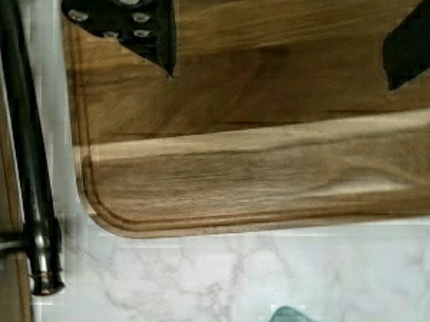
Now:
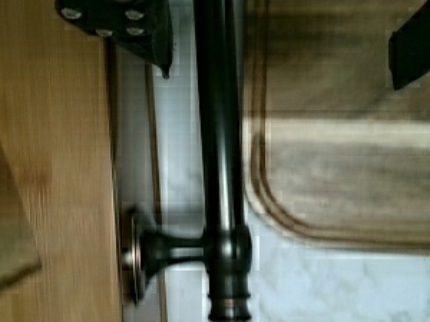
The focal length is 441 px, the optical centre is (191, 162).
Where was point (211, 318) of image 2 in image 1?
[35, 291]
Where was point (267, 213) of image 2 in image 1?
[98, 216]
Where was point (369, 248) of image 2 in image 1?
[176, 233]
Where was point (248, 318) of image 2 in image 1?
[60, 284]
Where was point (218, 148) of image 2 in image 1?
[27, 164]
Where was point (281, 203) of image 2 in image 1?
[109, 207]
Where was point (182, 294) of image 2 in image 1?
hidden
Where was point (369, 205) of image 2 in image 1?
[172, 200]
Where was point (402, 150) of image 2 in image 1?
[190, 157]
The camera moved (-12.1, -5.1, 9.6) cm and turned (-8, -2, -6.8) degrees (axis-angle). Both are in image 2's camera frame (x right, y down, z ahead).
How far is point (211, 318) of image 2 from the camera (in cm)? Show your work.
In image 1: (35, 291)
Lens distortion: small
Without the rotation = (35, 291) rotated by (8, 2, 6.8) degrees = (46, 208)
Disparity in x = 46 − 211 = -165 px
Pixels from centre = 46 − 191 = -145 px
Depth = (focal length × move right − pixels from centre × move ahead) / disparity = (441 × (-12.1) − (-145) × 9.6) / (-165) = (-5336.1 − (-1392)) / (-165) = -3944.1 / (-165) = 23.9 cm
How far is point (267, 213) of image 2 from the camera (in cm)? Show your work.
In image 1: (98, 216)
Lens distortion: small
Without the rotation = (98, 216) rotated by (8, 2, 6.8) degrees = (112, 144)
Disparity in x = 112 − 267 = -155 px
Pixels from centre = 112 − 191 = -79 px
Depth = (focal length × move right − pixels from centre × move ahead) / disparity = (441 × (-12.1) − (-79) × 9.6) / (-155) = (-5336.1 − (-758.4)) / (-155) = -4577.7 / (-155) = 29.5 cm
